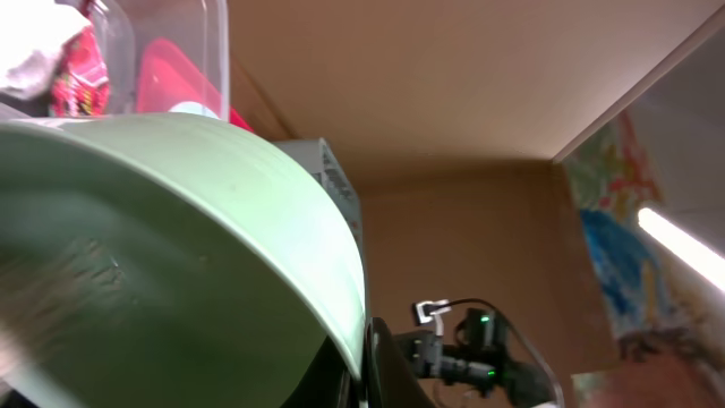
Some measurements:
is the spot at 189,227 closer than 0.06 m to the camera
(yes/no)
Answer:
no
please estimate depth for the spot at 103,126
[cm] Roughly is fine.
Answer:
7 cm
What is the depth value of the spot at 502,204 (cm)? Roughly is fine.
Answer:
121 cm
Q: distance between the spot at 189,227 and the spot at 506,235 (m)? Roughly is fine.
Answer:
1.18 m
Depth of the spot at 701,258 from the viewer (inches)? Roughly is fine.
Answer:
33 in
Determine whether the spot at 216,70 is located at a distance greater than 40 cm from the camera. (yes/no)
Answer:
no
